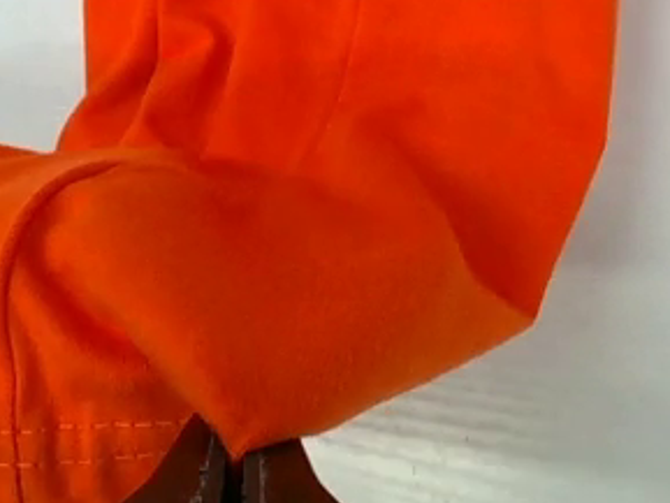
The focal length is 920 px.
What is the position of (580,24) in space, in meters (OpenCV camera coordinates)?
(0.059, -0.055, 0.229)

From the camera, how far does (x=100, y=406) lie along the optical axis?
0.500 feet

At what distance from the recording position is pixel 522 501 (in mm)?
267

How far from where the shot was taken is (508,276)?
0.22 meters

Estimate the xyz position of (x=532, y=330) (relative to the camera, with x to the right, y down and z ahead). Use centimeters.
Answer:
(5.6, 2.3, 26.3)

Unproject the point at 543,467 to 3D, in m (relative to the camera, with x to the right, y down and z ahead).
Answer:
(0.060, 0.062, 0.264)

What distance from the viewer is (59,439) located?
6.08 inches

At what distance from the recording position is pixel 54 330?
149 millimetres

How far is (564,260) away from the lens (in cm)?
26.0

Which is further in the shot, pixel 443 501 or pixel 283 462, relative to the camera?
pixel 443 501

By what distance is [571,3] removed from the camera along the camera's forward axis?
22.9cm

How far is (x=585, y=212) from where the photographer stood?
0.844 feet

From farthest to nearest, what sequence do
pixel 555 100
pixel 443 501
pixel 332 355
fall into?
pixel 443 501 → pixel 555 100 → pixel 332 355

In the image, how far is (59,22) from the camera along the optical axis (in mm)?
308

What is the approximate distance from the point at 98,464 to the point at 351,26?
5.55 inches

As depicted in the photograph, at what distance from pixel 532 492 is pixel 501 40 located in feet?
0.42

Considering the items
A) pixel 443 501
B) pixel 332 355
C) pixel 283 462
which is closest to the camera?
pixel 283 462

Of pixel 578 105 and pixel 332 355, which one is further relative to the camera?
pixel 578 105

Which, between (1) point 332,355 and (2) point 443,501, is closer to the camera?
(1) point 332,355

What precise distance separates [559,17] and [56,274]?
0.462 ft

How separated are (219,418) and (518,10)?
5.70 inches

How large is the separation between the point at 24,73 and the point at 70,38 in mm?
22

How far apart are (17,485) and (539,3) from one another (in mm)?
163
